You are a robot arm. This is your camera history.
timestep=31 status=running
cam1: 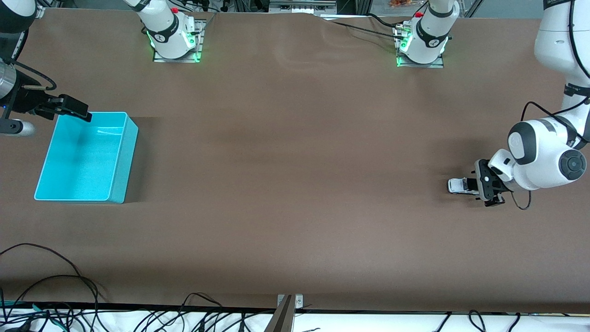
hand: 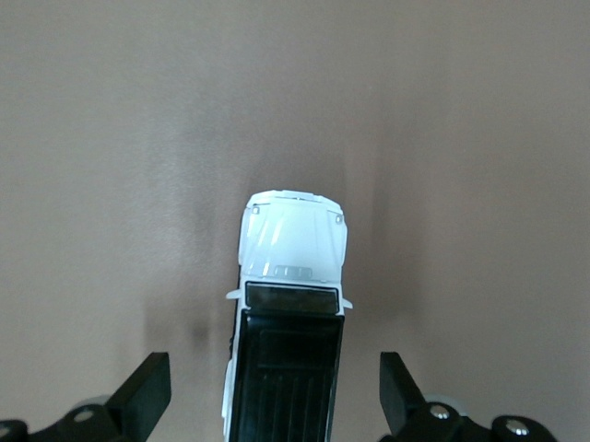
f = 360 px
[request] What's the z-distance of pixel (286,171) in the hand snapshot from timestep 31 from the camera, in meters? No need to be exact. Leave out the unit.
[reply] 0.19
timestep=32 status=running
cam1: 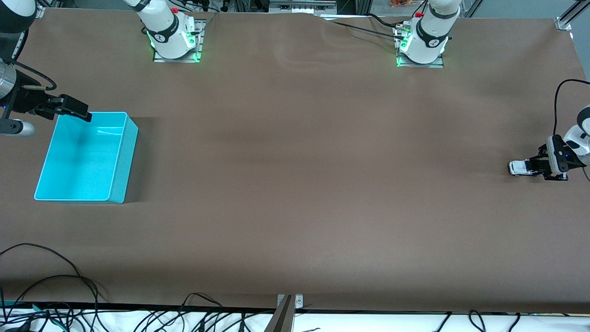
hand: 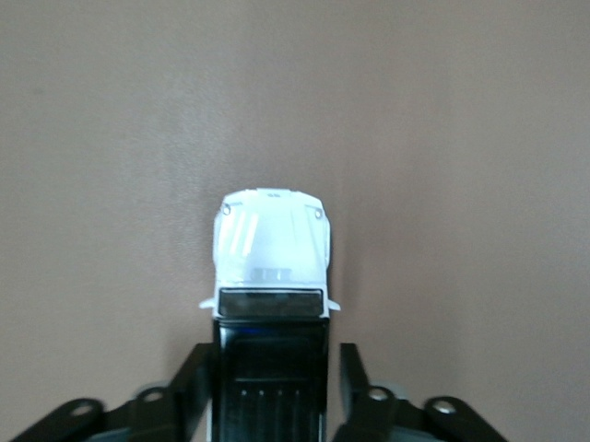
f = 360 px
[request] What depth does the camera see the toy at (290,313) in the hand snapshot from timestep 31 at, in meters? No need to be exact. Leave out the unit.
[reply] 0.14
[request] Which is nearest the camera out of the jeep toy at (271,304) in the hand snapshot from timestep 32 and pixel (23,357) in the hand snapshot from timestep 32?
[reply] jeep toy at (271,304) in the hand snapshot from timestep 32
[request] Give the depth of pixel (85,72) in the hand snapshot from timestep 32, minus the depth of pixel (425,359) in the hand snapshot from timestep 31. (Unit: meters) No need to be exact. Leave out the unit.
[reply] -0.03
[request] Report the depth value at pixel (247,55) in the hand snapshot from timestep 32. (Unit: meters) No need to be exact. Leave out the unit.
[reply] 0.18
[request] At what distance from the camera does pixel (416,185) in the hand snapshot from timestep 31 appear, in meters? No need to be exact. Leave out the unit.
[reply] 0.20
